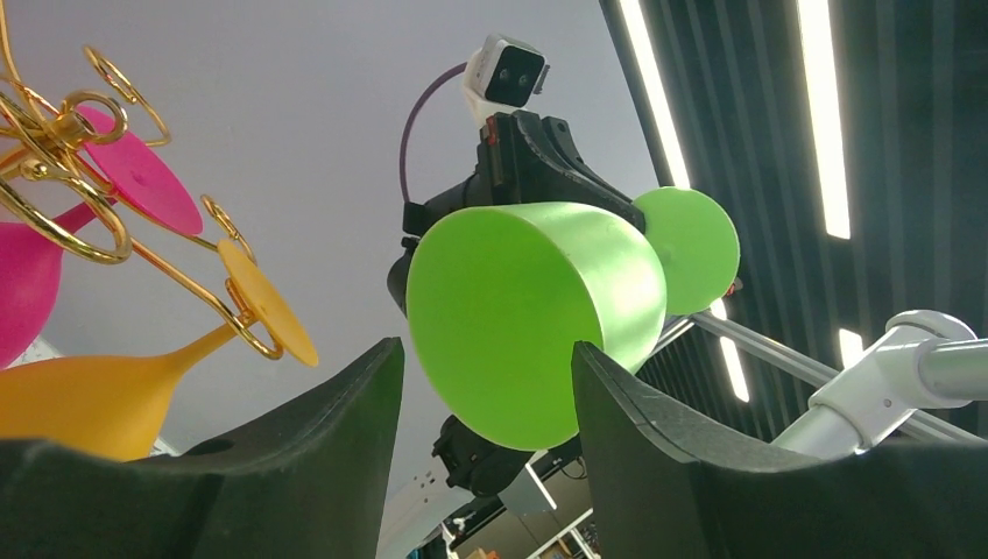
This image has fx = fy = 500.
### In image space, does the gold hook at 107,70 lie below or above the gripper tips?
above

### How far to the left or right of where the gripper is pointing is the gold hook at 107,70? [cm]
left by 22.9 cm

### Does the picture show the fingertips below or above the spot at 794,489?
above

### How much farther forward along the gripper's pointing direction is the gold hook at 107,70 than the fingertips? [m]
0.204 m

